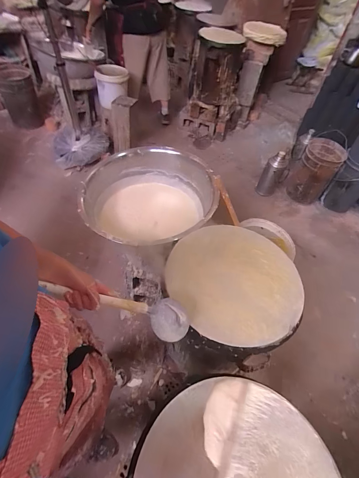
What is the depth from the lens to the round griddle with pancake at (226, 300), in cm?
74.2
